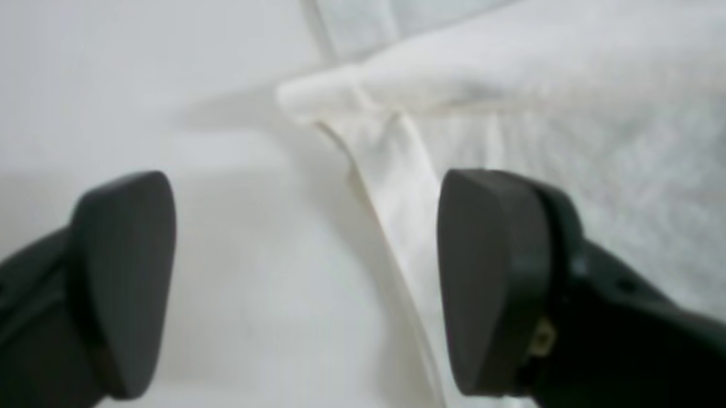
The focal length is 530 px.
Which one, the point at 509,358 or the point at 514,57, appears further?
the point at 514,57

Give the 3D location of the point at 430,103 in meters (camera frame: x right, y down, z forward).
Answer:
(0.020, -0.030, 0.165)

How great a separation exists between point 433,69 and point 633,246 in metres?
0.08

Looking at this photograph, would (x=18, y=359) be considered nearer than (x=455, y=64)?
Yes

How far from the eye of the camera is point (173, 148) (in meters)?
0.20

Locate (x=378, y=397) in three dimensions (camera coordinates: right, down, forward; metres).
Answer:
(0.006, 0.071, 0.191)

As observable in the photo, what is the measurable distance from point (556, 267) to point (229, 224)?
0.14 m

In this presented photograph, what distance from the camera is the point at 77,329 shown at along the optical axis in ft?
0.26

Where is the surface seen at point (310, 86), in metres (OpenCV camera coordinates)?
(-0.018, -0.038, 0.175)

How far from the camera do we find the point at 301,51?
0.17 metres

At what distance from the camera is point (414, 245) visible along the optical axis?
17.5 cm

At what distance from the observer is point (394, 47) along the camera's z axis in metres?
0.16

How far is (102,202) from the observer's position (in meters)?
0.08

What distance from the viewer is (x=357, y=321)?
0.616ft

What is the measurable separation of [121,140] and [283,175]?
0.07 meters

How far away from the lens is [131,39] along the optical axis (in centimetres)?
19.3

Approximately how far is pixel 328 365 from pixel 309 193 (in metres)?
0.07

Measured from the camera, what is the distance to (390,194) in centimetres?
17.5

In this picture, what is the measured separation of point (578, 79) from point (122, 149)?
0.537ft

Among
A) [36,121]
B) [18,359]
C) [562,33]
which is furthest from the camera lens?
[36,121]

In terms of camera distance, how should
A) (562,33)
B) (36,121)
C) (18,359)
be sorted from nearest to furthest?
(18,359)
(562,33)
(36,121)

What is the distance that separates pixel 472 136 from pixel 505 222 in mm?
89

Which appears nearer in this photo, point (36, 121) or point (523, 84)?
point (523, 84)
